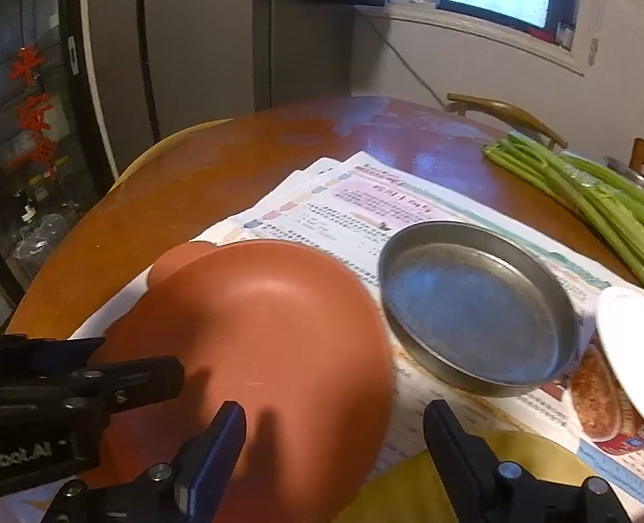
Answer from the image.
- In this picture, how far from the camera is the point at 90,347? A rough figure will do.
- About 13cm.
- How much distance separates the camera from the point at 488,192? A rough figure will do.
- About 33cm.
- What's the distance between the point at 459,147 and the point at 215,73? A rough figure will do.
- About 72cm.
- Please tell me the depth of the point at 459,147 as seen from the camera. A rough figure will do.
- About 44cm.
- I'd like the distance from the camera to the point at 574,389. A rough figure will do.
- About 14cm.
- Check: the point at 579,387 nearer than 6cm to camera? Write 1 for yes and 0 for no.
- 0
